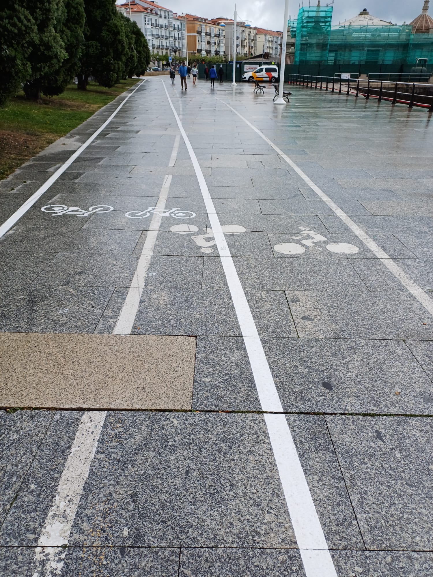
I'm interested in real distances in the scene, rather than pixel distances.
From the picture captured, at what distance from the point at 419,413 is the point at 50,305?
3376mm

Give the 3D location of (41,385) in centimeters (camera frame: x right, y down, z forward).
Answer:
(-128, 71, 342)

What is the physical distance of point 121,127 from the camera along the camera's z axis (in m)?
16.8

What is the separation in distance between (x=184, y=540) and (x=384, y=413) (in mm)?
1625

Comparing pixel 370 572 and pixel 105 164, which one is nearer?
pixel 370 572

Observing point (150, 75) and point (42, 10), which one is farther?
point (150, 75)

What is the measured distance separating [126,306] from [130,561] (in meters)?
2.63

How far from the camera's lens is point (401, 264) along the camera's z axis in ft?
18.4

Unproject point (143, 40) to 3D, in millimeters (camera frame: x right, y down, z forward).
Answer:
(-7129, -24105, 45438)

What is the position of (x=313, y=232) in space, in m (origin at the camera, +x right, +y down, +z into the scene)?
(1.38, -0.79, 6.67)

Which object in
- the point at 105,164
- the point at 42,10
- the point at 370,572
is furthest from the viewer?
the point at 42,10

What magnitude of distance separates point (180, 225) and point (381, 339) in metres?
3.65

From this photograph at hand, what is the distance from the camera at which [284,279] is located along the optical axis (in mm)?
5203

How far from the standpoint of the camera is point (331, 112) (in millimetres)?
22578

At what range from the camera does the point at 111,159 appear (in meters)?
11.4

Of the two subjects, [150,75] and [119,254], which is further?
[150,75]

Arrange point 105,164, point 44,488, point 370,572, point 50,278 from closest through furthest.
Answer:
1. point 370,572
2. point 44,488
3. point 50,278
4. point 105,164

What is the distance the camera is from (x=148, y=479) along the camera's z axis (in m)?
2.68

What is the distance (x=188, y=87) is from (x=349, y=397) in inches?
1825

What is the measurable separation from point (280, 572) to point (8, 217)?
648 centimetres

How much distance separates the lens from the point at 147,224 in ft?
22.6

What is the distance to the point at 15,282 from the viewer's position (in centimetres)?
505

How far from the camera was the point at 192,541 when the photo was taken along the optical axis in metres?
2.34
